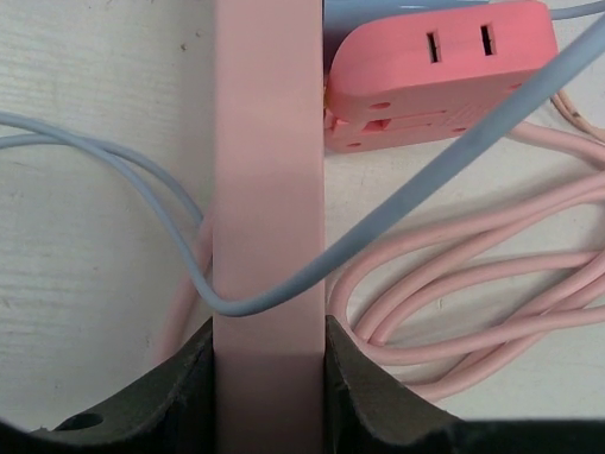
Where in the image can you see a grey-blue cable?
[414,196]

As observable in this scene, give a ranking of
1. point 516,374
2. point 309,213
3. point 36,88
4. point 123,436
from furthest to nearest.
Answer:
point 516,374
point 36,88
point 309,213
point 123,436

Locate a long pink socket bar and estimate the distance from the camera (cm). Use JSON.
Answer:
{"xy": [268, 196], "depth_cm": 9.7}

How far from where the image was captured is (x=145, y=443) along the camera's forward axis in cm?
6.6

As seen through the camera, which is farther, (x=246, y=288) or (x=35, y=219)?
(x=35, y=219)

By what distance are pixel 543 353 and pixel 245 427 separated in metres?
0.18

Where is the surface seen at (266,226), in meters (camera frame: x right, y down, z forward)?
(-0.008, 0.000, 0.098)

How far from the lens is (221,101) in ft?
0.31

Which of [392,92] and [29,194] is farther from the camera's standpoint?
[29,194]

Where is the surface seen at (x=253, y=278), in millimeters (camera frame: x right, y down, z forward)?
(-10, 11, 99)

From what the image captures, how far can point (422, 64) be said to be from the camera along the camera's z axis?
0.335 feet

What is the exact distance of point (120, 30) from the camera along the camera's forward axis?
0.497ft

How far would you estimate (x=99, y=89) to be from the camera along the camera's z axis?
151 mm

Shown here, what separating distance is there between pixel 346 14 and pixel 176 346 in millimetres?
123

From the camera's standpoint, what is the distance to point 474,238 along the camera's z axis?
20.1 centimetres

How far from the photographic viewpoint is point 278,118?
0.10 metres

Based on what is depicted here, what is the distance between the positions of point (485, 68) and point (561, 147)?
13.5 cm

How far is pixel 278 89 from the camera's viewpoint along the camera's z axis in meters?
0.10

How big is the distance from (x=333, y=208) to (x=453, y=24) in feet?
0.29
